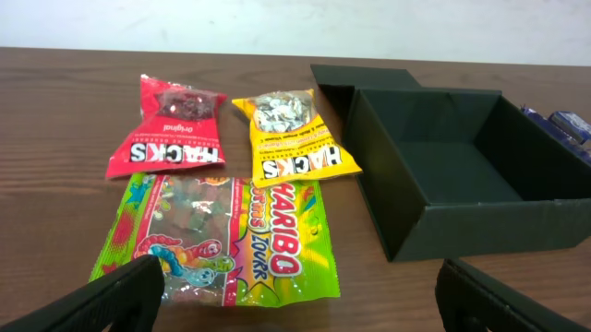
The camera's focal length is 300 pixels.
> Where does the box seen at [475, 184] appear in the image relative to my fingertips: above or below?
The box seen at [475, 184] appears above the fingertips in the image.
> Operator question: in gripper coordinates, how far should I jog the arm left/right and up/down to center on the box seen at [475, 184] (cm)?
In the gripper's frame, pointing the fingers straight at the box seen at [475, 184] calls for a shift of 21.6 centimeters to the right and 10.7 centimeters down.
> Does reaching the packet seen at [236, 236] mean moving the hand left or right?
The packet seen at [236, 236]? left.
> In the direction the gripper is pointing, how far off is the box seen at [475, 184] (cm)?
24.5 centimeters in the pointing direction.
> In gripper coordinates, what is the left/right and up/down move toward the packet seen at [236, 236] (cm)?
Move 5.0 centimeters to the left and 8.9 centimeters down.
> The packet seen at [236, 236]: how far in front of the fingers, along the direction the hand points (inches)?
Estimated 5.0 inches.
